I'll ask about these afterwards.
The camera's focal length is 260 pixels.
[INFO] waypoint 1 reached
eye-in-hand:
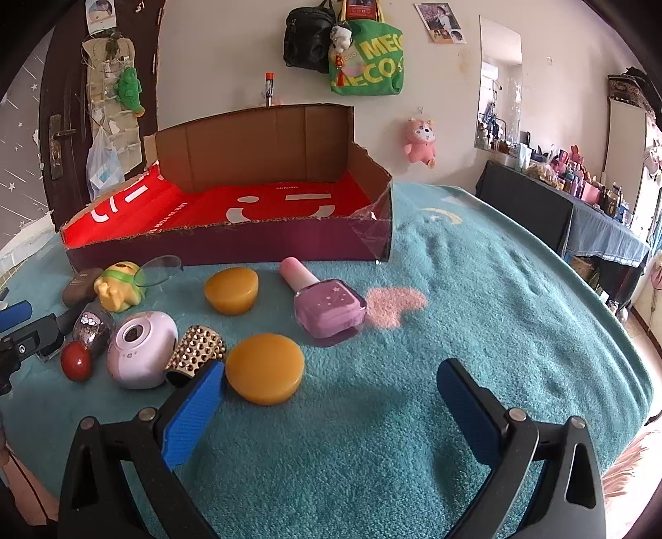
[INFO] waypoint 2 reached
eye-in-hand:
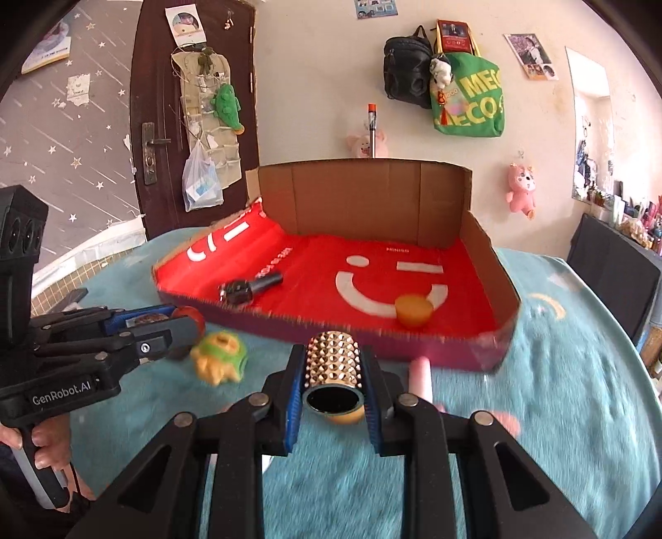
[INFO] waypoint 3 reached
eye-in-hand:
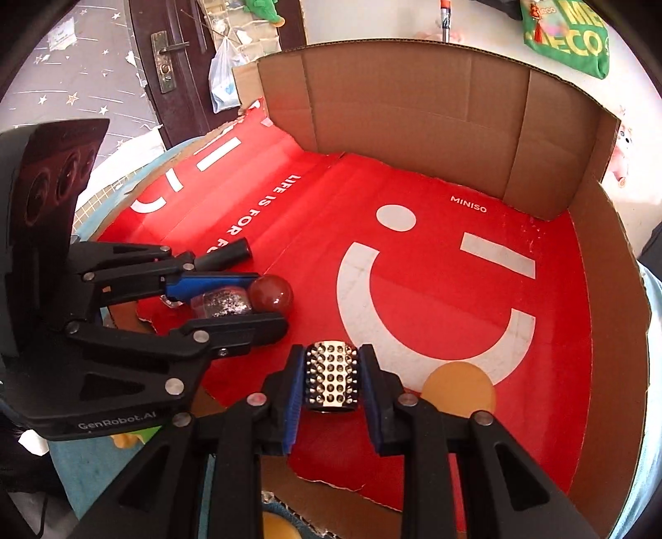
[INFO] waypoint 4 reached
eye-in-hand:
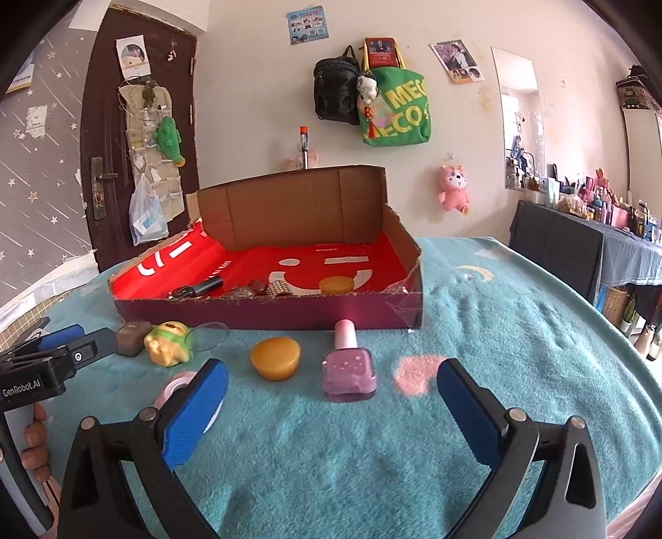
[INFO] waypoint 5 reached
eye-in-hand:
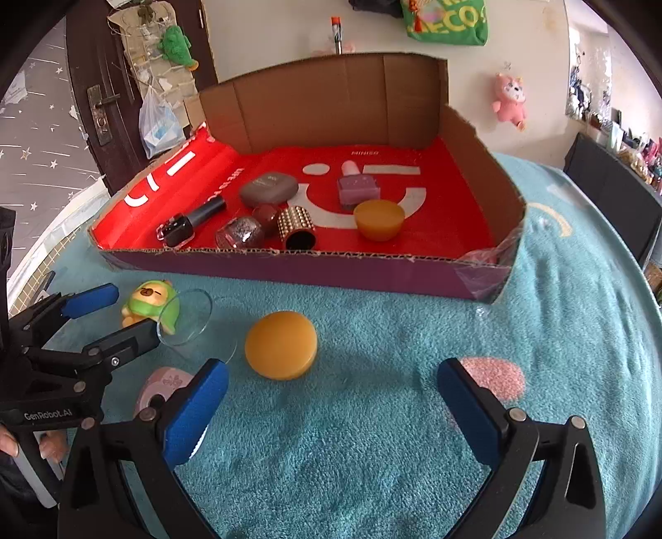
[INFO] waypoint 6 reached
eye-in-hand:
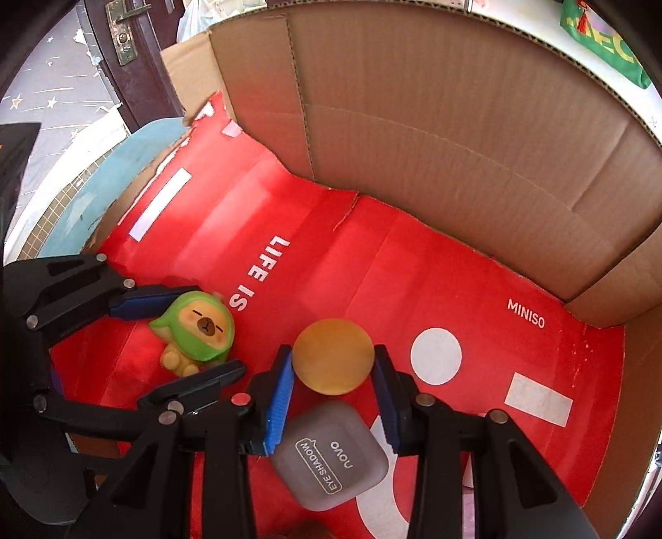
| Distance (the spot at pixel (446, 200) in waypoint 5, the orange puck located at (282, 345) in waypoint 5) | 18.2 cm |
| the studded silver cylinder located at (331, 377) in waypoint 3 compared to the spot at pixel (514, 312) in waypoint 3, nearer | the studded silver cylinder located at (331, 377) in waypoint 3 |
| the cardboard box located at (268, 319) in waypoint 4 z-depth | 22.1 cm |
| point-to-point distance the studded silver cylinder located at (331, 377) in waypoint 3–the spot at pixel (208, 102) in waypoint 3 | 103.7 cm |
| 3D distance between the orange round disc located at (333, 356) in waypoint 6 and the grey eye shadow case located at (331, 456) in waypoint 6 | 4.6 cm |
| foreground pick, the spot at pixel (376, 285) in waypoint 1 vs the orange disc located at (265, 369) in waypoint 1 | the orange disc located at (265, 369) in waypoint 1 |
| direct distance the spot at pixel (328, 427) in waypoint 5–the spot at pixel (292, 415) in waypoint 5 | 1.9 cm |
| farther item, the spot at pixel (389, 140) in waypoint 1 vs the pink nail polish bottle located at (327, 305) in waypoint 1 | the spot at pixel (389, 140) in waypoint 1 |
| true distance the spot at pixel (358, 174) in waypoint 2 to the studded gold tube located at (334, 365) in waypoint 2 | 34.3 cm |
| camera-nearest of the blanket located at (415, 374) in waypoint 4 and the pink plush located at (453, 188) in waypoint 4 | the blanket |
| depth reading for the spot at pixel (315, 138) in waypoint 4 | 111.9 cm |
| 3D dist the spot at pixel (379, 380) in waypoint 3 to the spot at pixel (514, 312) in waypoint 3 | 11.0 cm |
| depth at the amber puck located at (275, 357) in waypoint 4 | 17.3 cm |
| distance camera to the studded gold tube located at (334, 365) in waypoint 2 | 9.6 cm |
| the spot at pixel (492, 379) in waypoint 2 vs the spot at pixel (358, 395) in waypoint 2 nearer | the spot at pixel (358, 395) in waypoint 2 |
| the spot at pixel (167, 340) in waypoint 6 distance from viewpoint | 10.5 cm |
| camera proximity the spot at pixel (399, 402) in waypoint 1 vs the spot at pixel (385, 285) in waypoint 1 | the spot at pixel (399, 402) in waypoint 1 |
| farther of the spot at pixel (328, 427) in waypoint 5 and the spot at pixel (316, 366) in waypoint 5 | the spot at pixel (316, 366) in waypoint 5 |
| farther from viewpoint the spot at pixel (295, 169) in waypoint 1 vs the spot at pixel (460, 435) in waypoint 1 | the spot at pixel (295, 169) in waypoint 1 |
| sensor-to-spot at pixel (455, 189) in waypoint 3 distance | 20.7 cm |
